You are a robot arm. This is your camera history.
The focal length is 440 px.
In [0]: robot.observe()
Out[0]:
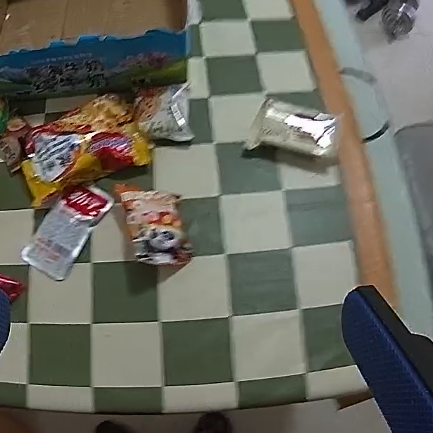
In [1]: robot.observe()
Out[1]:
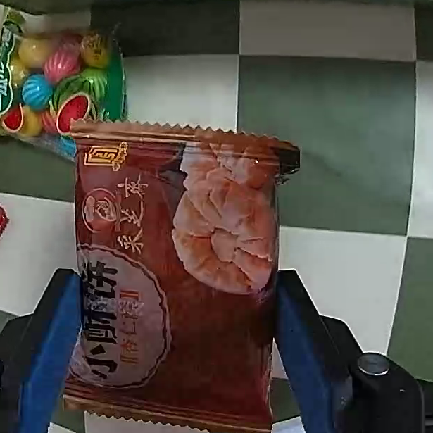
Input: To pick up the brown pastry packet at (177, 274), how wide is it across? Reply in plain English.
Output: Edge to edge, the brown pastry packet at (177, 274) spans 0.053 m.
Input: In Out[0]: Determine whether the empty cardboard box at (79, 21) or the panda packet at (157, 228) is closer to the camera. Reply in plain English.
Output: Between the empty cardboard box at (79, 21) and the panda packet at (157, 228), the lens is nearest to the panda packet.
